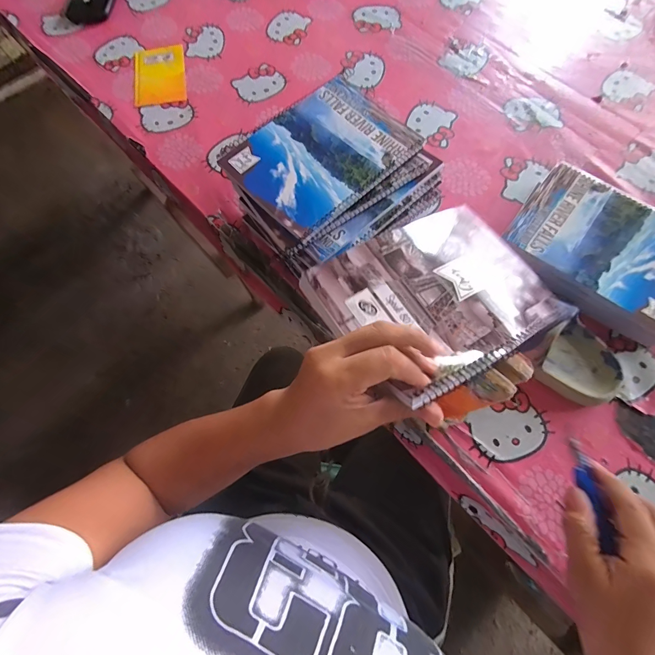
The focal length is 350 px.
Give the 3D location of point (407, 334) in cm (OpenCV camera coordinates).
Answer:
(5.1, 0.5, 22.4)

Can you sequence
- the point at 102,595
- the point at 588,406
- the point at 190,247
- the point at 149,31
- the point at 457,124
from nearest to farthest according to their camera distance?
the point at 102,595 < the point at 588,406 < the point at 457,124 < the point at 149,31 < the point at 190,247

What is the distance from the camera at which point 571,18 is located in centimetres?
60.5

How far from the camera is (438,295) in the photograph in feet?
0.975

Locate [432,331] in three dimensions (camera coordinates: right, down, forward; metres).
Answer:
(0.086, 0.003, 0.283)

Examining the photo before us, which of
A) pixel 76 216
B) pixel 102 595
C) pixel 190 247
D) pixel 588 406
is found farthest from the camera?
pixel 76 216

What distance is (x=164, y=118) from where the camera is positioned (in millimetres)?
533

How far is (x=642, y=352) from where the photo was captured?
0.396m

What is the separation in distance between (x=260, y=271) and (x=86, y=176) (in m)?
1.450

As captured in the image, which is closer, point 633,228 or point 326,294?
point 326,294

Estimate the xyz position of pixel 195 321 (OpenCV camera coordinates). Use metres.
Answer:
(-0.508, -0.024, 1.343)

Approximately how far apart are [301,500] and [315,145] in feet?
1.406

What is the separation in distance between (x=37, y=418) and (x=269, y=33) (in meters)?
1.503

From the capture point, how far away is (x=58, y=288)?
137.9cm

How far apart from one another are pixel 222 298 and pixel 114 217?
59.7 centimetres

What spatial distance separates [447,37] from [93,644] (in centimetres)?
82.0

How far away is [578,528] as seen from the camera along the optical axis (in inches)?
10.07

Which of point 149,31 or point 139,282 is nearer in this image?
point 149,31

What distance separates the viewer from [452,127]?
0.519 metres

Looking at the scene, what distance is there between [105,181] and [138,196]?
0.144m

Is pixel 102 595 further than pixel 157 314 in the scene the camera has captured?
No

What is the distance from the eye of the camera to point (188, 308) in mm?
1341

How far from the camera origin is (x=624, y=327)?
381mm
